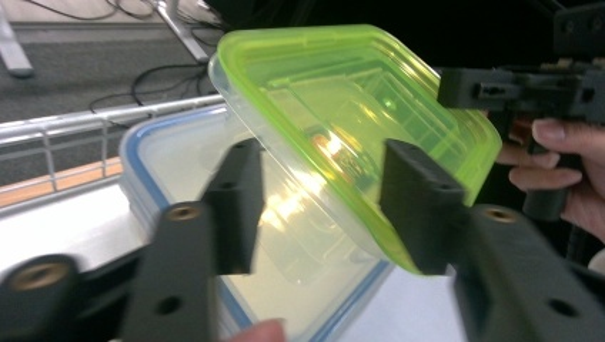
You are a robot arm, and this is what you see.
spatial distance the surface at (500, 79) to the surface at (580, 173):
9 cm
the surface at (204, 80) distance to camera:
158 cm
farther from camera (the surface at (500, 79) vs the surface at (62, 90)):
the surface at (62, 90)
